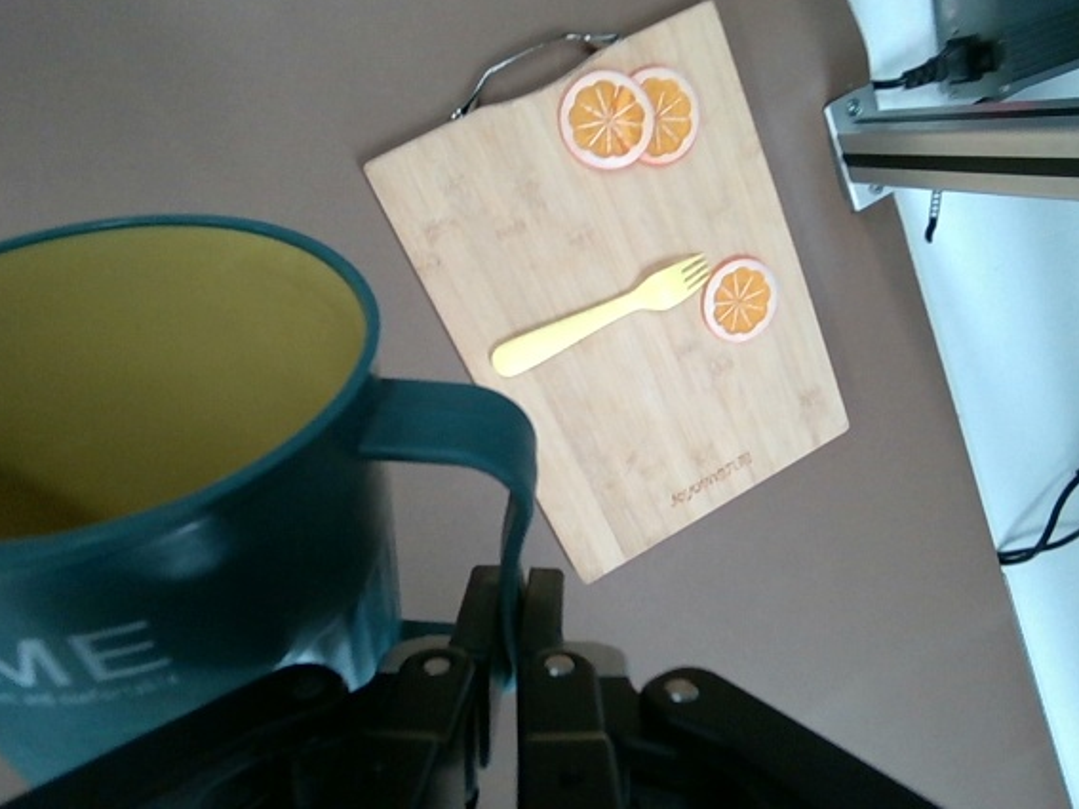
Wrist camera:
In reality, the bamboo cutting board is 238 millimeters wide.
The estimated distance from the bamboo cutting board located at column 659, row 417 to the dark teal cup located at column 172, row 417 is 401 millimeters.
